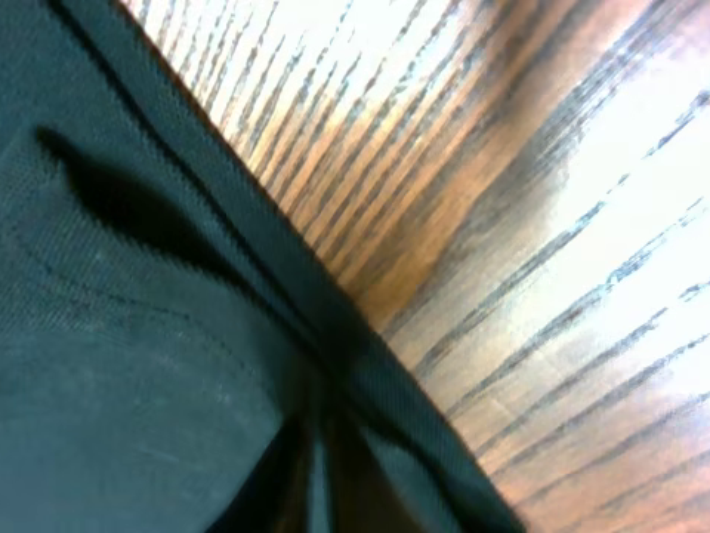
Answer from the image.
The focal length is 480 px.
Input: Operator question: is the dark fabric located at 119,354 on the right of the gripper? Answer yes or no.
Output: no
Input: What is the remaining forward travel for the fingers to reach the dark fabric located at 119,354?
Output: ~2.1 cm
